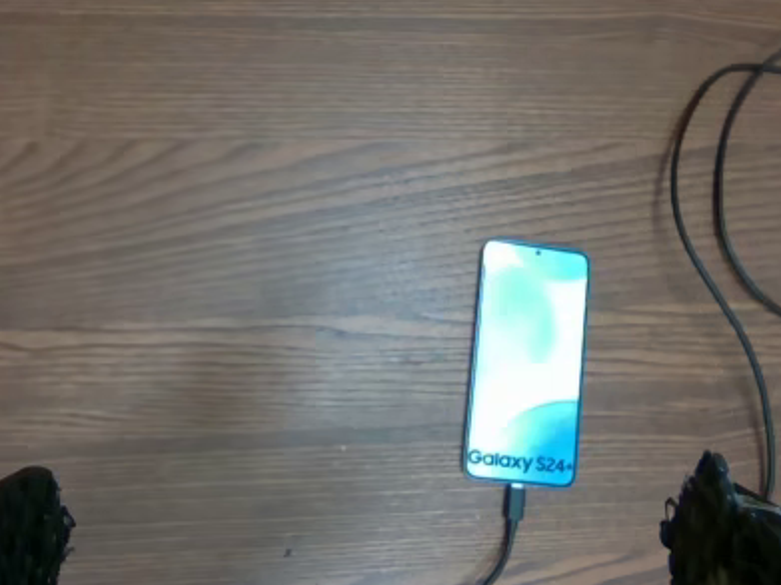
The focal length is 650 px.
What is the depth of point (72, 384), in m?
0.401
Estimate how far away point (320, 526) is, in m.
0.408
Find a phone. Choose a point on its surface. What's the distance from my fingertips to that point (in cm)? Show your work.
Where the fingertips would meet: at (374, 506), depth ≈ 9.5 cm
Phone: at (536, 276), depth ≈ 44.1 cm
Forward = object depth - fingertip depth = 44.1 - 9.5 = 34.6 cm
Right of the fingertips ≈ 10.6 cm
Down from the fingertips ≈ -3.4 cm
Distance = √(forward² + right² + down²) = √(34.6² + 10.6² + (-3.4)²) = 36.3 cm
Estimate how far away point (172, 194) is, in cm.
42.6
